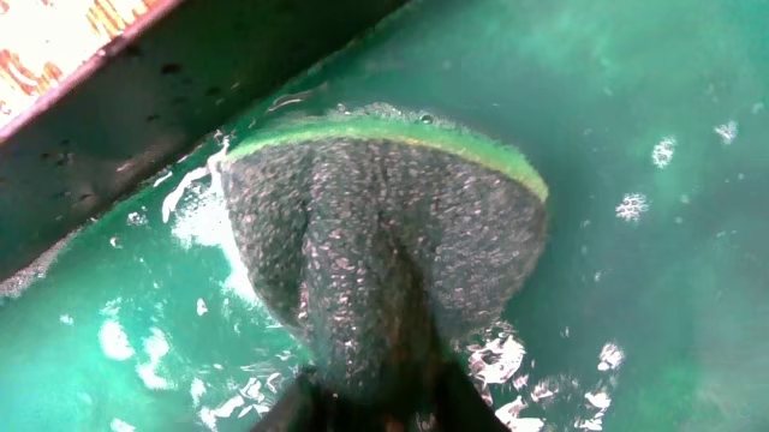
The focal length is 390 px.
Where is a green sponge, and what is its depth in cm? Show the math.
Location: (386, 208)
Edge pixels: (269, 308), (500, 145)
Span in the image = sqrt((500 - 269)^2 + (308 - 145)^2) = 283 px
Actual span: about 6.0 cm
Depth = focal length * actual span / span in the image = 390 * 6.0 / 283 = 8.3 cm
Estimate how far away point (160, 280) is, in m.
0.092
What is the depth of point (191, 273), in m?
0.092
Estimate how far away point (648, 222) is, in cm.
8.8
